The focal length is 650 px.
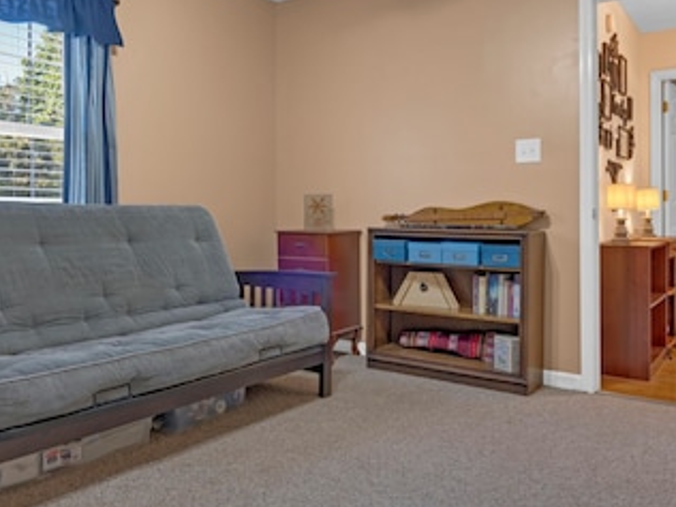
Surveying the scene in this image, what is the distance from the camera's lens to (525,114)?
3838 mm

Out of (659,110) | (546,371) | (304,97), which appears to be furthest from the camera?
(659,110)

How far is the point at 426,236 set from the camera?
12.6 ft

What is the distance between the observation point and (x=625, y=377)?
4044 mm

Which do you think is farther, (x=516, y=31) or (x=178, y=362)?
(x=516, y=31)

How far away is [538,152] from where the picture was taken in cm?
381

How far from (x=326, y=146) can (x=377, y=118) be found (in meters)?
0.41

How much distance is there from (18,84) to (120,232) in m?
0.88

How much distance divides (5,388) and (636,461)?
7.36 ft

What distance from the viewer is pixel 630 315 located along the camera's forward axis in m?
4.01

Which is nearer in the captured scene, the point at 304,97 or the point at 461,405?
the point at 461,405

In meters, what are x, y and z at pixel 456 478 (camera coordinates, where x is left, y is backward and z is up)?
(-0.39, -2.36, -0.77)

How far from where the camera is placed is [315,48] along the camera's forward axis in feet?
14.8

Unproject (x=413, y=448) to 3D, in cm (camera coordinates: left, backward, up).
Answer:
(-28, -264, -75)

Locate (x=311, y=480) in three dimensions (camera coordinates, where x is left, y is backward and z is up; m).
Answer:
(0.10, -2.26, -0.77)

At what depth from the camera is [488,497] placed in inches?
87.1

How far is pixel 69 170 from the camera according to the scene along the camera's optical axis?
309cm

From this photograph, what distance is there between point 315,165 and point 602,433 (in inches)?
95.4

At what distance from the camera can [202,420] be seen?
2.81m

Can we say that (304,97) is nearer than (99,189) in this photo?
No

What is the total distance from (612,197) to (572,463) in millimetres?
2454

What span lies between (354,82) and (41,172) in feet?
7.12

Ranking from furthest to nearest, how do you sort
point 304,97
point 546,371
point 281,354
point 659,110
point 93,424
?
point 659,110
point 304,97
point 546,371
point 281,354
point 93,424
